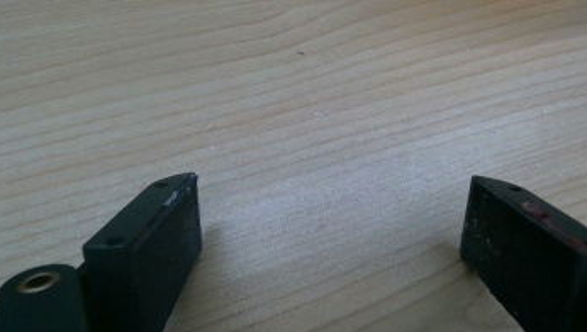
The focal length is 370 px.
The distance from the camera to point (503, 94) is 13.3 cm.
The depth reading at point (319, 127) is 12.5 cm.
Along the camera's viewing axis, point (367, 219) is 10.8 cm out.
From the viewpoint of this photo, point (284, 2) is 15.8 cm away.
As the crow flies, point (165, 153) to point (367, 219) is 6.7 cm.
